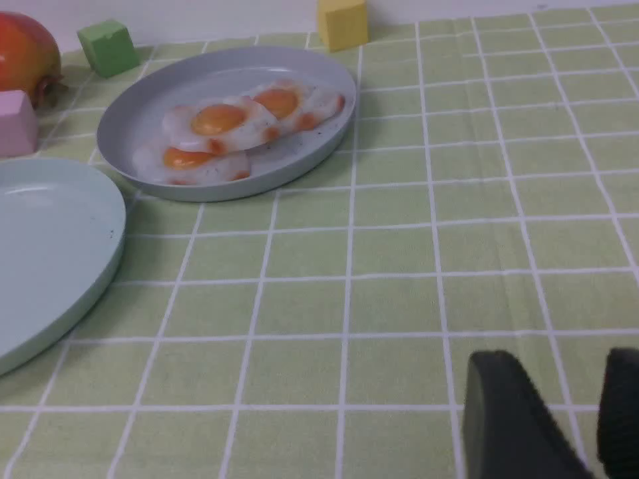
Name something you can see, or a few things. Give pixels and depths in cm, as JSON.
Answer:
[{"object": "eggs", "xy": [216, 122], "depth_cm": 41.3}]

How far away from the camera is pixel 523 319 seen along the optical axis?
0.287 metres

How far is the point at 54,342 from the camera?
0.305 metres

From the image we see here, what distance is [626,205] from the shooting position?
33.5cm

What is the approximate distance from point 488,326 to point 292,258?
112 millimetres

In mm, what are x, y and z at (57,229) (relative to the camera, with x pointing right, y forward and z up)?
(-164, 379, 6)

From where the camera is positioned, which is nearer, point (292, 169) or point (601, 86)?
point (292, 169)

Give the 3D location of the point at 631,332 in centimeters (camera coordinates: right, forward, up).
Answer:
(14.1, 27.4, -4.2)

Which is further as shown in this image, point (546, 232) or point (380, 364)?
point (546, 232)

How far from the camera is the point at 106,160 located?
39.7 centimetres

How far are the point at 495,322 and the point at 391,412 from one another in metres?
0.070

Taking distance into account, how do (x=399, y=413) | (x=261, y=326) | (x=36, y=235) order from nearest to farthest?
(x=399, y=413) → (x=261, y=326) → (x=36, y=235)

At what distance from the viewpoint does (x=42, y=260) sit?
1.178ft

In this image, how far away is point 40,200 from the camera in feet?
1.322

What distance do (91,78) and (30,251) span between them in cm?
22.8

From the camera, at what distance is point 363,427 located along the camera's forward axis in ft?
0.840

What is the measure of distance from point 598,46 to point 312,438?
1.237ft

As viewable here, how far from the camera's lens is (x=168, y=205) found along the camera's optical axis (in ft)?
1.275
